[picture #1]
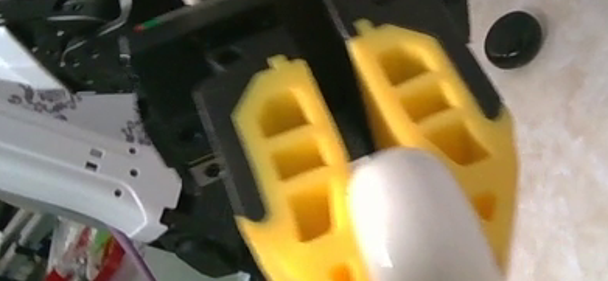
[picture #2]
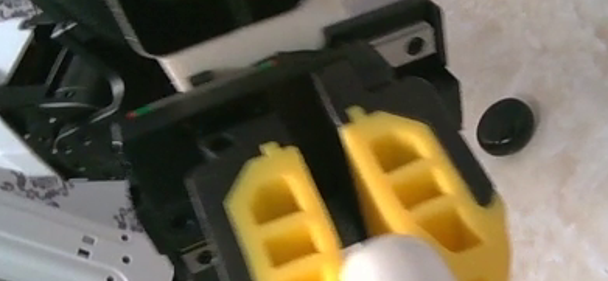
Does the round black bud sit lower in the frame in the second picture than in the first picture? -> yes
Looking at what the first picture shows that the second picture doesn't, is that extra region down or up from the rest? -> down
